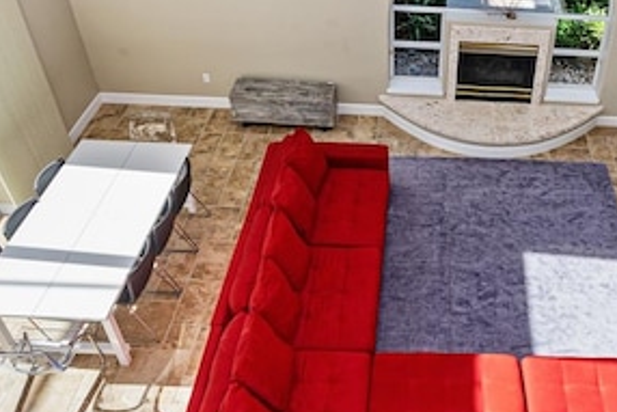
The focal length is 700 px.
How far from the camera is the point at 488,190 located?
657cm

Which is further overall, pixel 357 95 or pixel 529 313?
pixel 357 95

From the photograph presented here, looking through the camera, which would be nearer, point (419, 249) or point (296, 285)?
point (296, 285)

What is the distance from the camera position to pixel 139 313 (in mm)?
5857

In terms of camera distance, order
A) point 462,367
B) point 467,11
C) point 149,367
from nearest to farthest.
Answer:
1. point 462,367
2. point 149,367
3. point 467,11

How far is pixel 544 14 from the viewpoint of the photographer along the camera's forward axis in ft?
22.1

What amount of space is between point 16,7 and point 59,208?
2093mm

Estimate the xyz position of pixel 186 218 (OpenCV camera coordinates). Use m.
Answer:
(-1.04, 0.11, 6.61)

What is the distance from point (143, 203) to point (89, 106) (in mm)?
2922

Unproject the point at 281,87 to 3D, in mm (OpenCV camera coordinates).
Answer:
(-246, -1246, 7466)

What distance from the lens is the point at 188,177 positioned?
19.4ft

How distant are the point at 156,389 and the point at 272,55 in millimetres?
3618

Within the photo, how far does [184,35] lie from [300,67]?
120 cm

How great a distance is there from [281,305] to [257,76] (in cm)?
353

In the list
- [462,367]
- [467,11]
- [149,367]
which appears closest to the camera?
[462,367]

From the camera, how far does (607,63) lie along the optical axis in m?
6.76

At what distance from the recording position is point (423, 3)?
7016 millimetres

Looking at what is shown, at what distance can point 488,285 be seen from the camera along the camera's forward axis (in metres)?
5.66

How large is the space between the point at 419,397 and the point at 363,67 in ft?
12.8

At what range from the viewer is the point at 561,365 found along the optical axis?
178 inches

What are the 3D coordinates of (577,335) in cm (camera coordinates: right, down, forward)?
(209, 101, 520)

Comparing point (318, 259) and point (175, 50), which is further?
point (175, 50)

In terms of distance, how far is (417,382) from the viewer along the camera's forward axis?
4.56 metres
